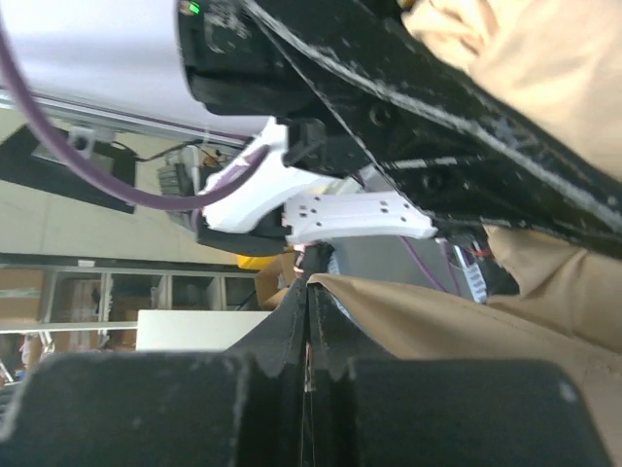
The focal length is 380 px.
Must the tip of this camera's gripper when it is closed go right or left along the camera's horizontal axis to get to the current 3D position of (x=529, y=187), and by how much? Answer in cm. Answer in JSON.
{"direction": "right", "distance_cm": 5.3}

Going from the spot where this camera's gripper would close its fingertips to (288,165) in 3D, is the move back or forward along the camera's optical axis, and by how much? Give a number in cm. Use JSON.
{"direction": "forward", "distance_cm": 14.6}

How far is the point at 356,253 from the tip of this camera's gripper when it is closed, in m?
0.751

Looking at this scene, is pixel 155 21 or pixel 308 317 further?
pixel 155 21

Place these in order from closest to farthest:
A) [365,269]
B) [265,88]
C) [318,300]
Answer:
[318,300] → [265,88] → [365,269]

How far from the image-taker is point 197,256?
9.309ft

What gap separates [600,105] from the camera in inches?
2.48

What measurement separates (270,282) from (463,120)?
2828 millimetres

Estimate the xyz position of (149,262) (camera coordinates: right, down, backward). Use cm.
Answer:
(-114.3, 16.5, -265.2)

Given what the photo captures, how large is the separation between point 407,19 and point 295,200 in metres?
0.383

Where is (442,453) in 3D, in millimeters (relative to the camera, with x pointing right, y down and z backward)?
(10, 16, -29)

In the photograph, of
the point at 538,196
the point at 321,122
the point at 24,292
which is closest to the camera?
the point at 538,196

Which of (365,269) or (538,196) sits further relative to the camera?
(365,269)

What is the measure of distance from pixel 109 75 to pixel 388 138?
0.632 metres

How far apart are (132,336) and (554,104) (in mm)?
2817

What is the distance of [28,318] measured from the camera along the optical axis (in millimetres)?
2154

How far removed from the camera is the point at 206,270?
2857mm

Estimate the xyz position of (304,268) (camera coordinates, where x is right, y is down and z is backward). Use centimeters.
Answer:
(-1.9, 7.7, -99.7)

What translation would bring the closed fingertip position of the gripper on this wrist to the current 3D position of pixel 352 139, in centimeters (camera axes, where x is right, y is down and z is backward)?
(2.8, -8.2, -9.8)

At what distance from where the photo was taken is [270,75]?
0.635ft

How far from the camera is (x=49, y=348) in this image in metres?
2.401

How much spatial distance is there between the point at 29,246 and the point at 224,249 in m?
2.447

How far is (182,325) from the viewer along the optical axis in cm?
240.6

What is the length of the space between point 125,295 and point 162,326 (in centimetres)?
46.9

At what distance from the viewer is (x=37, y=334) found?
2261 millimetres

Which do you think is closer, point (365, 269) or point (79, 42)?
point (79, 42)

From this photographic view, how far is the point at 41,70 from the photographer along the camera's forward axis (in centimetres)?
57.2
